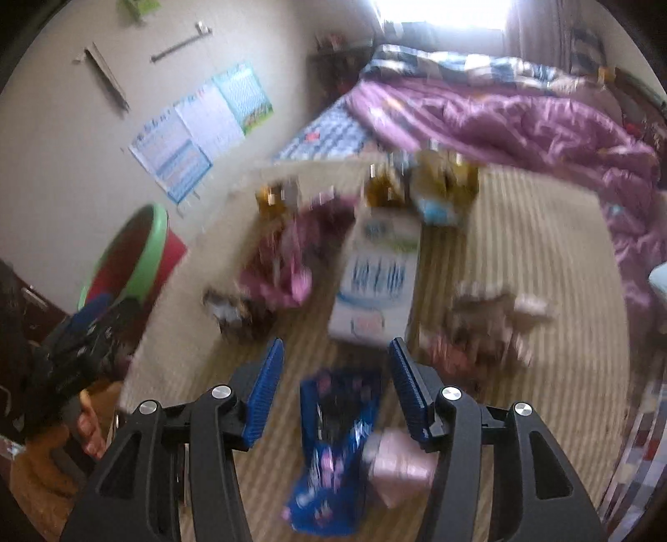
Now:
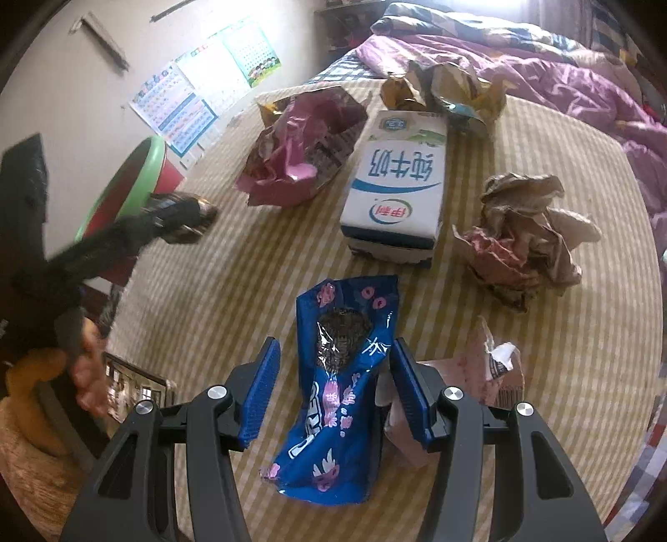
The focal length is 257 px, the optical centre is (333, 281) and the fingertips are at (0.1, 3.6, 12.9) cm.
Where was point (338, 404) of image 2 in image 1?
[332, 468]
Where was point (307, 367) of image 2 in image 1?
[309, 440]
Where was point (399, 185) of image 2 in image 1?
[375, 297]
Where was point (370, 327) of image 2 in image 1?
[358, 410]
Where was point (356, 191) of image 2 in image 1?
[340, 302]
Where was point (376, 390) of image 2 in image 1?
[363, 452]
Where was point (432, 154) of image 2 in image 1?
[405, 261]
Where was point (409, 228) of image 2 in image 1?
[381, 340]
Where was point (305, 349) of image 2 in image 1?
[307, 426]
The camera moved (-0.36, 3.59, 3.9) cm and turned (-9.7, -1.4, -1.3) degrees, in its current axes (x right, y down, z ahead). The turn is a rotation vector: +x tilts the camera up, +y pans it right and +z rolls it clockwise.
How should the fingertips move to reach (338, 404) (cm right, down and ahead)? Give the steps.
Same point in image 1: (332, 468)
Lens distortion: too large to triangulate
Depth by eye ≈ 11.0 cm
Right of the camera ≈ 0.2 cm
Down from the camera ≈ 5.7 cm
From the fingertips = (right, down, depth) - fingertips = (0.2, 5.7, 11.0) - (0.1, 3.6, 12.9) = (0.1, 2.1, -1.9) cm
If I closed now, would that point be between the fingertips? maybe
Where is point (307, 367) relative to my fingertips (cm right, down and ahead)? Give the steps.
Same point in image 1: (309, 440)
Lens distortion: too large to triangulate
Depth by eye ≈ 12.8 cm
Right of the camera ≈ -1.3 cm
Down from the camera ≈ 4.5 cm
From the fingertips = (right, down, depth) - fingertips = (-1.3, 4.5, 12.8) - (0.1, 3.6, 12.9) = (-1.4, 0.9, -0.1) cm
If I closed now, would that point be between the fingertips? yes
